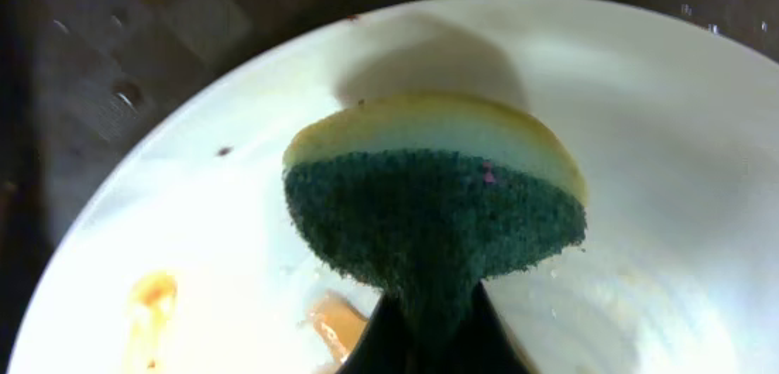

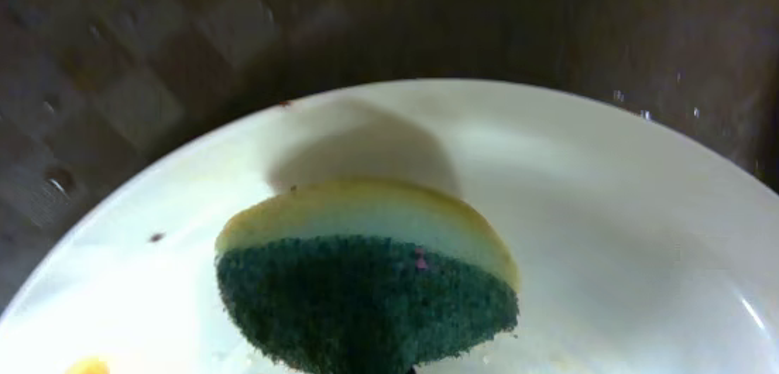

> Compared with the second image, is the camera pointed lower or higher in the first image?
lower
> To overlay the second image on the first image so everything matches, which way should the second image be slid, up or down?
up
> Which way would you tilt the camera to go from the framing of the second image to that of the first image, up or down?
down
